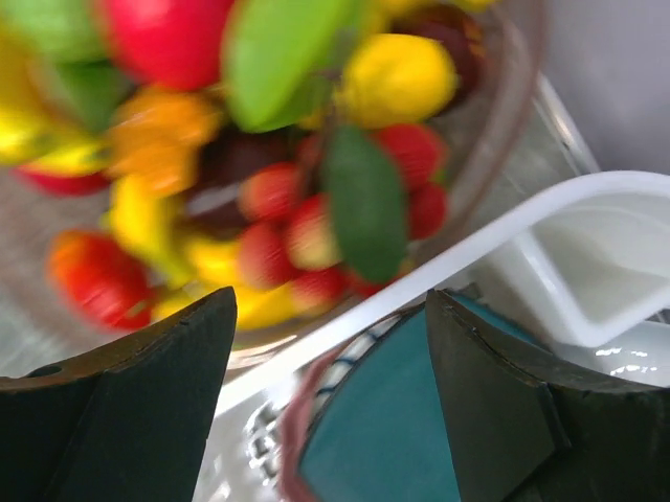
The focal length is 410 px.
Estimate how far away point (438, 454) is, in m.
0.279
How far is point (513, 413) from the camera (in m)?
0.073
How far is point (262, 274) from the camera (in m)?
0.219
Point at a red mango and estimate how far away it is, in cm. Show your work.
Location: (165, 41)
Opposite edges: (112, 45), (220, 45)
Size in the image = 220 - 112 = 108 px
True size ~ 5.7 cm
Distance from the camera = focal length * true size / size in the image = 410 * 5.7 / 108 = 21.6 cm
